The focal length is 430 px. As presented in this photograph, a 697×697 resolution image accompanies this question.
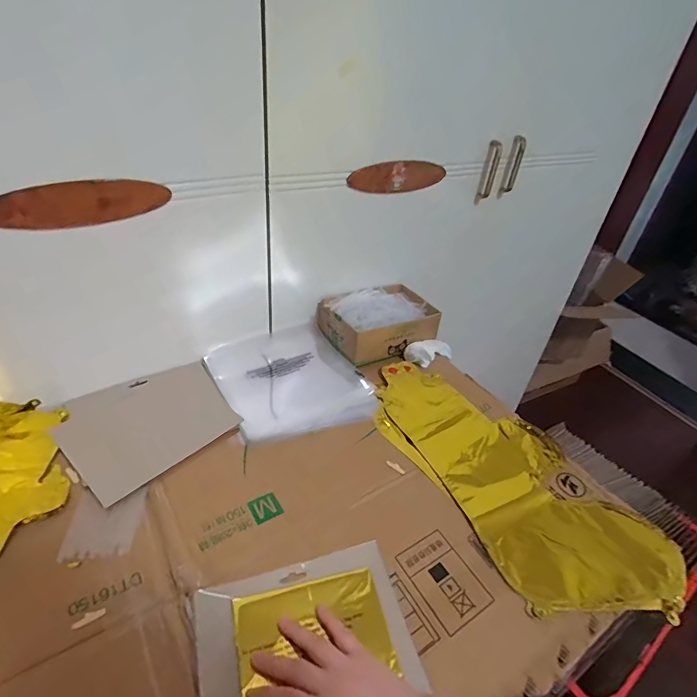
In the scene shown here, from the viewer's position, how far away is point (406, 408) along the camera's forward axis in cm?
67.4

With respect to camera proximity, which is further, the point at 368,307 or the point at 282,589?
the point at 368,307

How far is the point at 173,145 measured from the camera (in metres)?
0.634

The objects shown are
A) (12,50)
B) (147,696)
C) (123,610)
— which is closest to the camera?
(147,696)

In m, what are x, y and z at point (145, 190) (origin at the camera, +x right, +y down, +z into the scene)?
(-0.247, -0.191, 0.520)

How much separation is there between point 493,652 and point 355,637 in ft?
0.452

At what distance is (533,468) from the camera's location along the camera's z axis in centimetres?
61.1

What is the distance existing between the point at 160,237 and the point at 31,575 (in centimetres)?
44.5

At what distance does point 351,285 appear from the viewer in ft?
2.822

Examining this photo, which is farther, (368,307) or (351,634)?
(368,307)

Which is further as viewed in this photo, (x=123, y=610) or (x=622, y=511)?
(x=622, y=511)

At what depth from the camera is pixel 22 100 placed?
586 millimetres

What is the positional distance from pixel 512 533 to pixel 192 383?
0.507m

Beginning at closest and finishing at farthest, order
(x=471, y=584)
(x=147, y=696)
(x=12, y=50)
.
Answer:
(x=147, y=696) < (x=471, y=584) < (x=12, y=50)

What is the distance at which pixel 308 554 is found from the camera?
0.482m

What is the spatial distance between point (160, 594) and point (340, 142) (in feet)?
2.063

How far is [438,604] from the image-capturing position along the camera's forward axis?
449mm

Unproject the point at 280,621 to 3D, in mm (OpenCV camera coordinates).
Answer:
(-66, 264, 414)

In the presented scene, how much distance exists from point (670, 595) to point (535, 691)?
0.211 m

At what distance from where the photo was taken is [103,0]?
0.548 meters

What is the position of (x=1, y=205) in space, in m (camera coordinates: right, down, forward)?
(-0.369, -0.152, 0.456)

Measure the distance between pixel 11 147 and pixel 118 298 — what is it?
0.248 meters

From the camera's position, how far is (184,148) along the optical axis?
63.4cm
